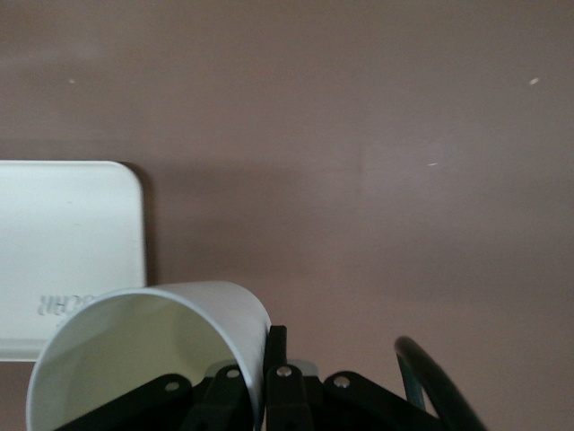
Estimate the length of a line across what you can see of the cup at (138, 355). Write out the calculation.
Physical size ≈ 8.0 cm
Edge pixels: (39, 356), (262, 355)
Size in the image = √((262 - 39)² + (356 - 355)²) = 223 px
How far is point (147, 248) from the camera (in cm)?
37.2
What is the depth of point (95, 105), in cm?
35.5
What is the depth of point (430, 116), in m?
0.348
